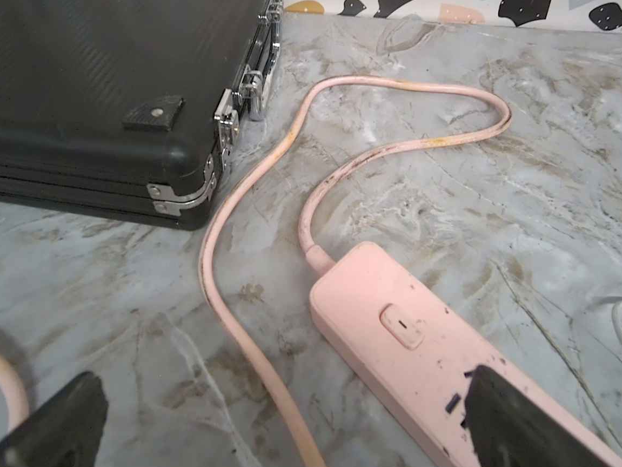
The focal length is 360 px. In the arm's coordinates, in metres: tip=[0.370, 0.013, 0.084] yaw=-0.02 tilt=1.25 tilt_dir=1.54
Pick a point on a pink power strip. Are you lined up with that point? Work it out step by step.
Pink power strip: pixel (412, 348)
Spot straight below the gripper: (279, 449)
Gap right in the image ≈ 0.052 m
Gap up in the image ≈ 0.026 m
Image right, in the arm's axes = (cos(yaw), sin(yaw)) = (cos(-0.02), sin(-0.02)) = (1.000, -0.020)
Image up, in the arm's axes = (-sin(yaw), cos(yaw)) = (0.020, 1.000)
Move = gap right * image right + gap up * image up = 0.052 * (1.000, -0.020) + 0.026 * (0.020, 1.000) = (0.053, 0.025) m
Goal = tip + move = (0.370, 0.013) + (0.053, 0.025) = (0.423, 0.038) m
Length of the move = sqrt(0.053^2 + 0.025^2) = 0.059 m
Lined up (within 0.02 m)? 0.059 >= 0.02, so no
